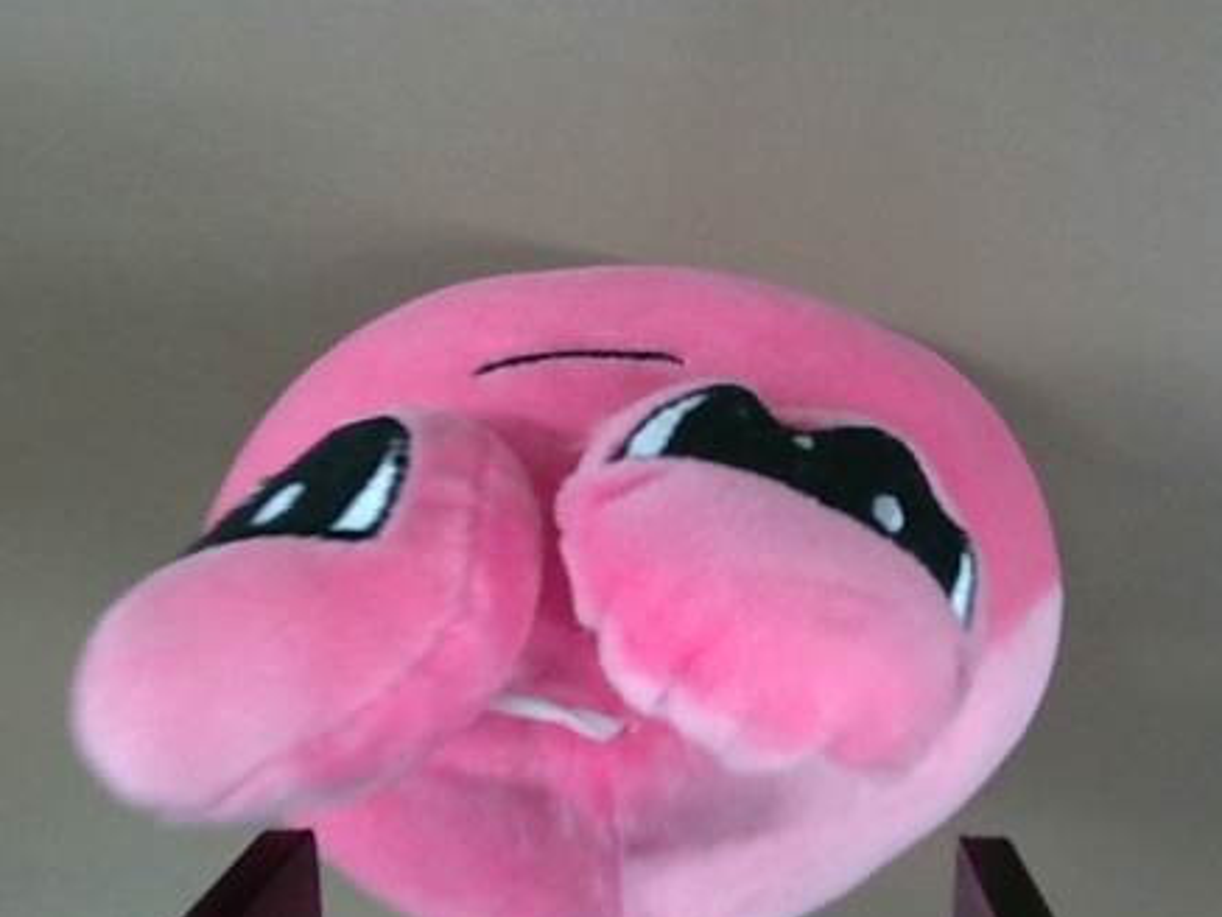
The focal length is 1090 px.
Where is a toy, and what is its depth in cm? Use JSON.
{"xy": [630, 602], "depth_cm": 12.3}
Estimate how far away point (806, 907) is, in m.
0.204
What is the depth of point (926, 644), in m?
0.125
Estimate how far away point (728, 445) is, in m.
0.135
